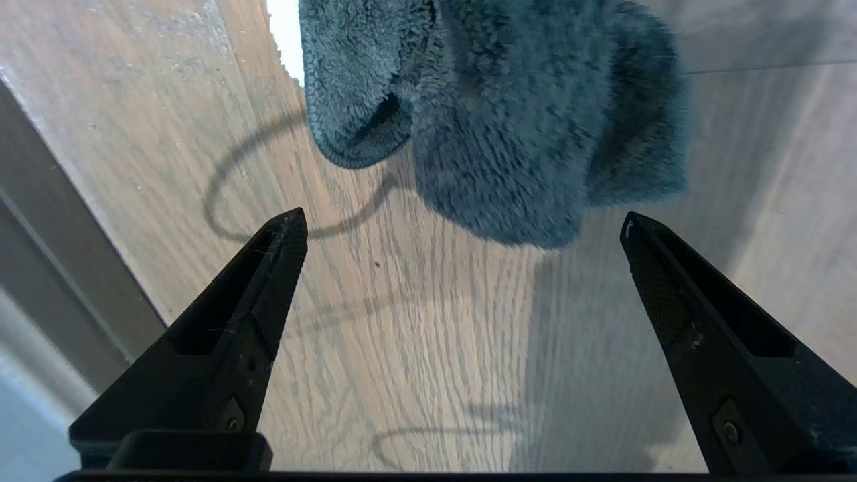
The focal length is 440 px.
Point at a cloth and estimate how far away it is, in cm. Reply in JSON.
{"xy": [509, 120], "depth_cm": 9.9}
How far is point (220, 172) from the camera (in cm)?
21.0
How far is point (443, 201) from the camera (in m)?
0.12
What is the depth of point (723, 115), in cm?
16.2
